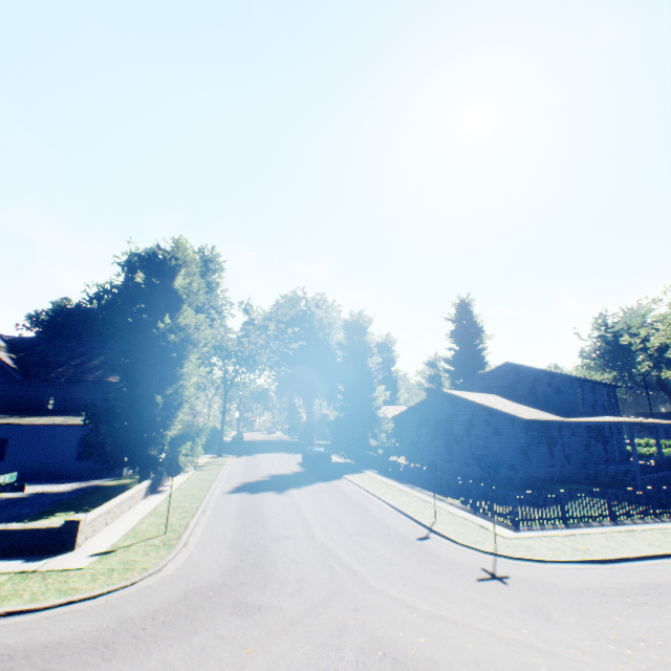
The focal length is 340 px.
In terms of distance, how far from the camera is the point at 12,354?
95.7 feet

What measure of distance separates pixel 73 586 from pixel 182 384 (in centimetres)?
1300

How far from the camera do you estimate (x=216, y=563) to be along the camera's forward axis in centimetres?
938

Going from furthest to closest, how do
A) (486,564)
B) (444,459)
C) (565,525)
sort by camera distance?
(444,459) > (565,525) > (486,564)

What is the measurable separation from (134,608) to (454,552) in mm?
8798

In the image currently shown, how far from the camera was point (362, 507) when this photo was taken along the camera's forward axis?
629 inches

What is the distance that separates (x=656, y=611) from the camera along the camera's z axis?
7.38m

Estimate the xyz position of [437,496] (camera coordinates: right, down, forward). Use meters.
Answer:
(5.60, 8.82, 18.39)

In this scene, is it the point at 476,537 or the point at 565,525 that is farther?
the point at 565,525

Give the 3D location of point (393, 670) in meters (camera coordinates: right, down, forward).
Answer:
(0.95, 5.46, 5.47)

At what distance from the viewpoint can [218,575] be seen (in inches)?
342

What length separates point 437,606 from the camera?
740 centimetres

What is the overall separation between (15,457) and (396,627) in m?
27.2

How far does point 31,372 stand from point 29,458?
9.09 meters

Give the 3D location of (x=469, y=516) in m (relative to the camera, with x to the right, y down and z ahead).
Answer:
(5.77, 7.81, 14.49)

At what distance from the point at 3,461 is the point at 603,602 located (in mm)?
31288

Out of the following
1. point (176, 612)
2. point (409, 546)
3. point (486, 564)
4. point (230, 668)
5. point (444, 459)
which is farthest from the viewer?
point (444, 459)

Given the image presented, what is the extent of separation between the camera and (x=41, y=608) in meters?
6.93

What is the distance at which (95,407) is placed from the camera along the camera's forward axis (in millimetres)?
18750

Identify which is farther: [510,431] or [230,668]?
[510,431]

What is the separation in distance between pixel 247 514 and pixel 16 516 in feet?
30.0

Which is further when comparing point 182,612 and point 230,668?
point 182,612

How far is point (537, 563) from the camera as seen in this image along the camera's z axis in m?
9.83
